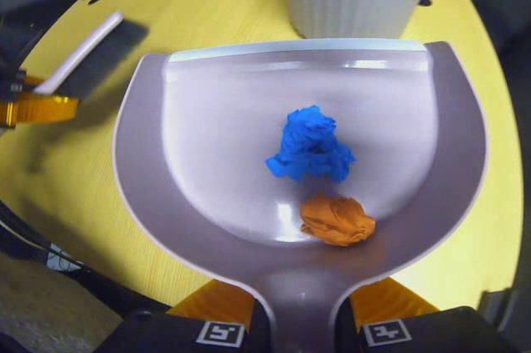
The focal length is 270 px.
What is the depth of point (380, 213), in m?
0.148
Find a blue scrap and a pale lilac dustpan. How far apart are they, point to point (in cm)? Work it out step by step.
Blue scrap: pixel (315, 156), depth ≈ 15.8 cm
Pale lilac dustpan: pixel (210, 99), depth ≈ 17.6 cm
Offset across the image ≈ 8.3 cm
Depth offset = 17.6 - 15.8 = 1.8 cm
Distance = √(offset across the image² + depth offset²) = √(8.3² + 1.8²) = 8.5 cm
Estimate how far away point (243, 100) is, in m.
0.174
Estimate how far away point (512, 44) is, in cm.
42.5
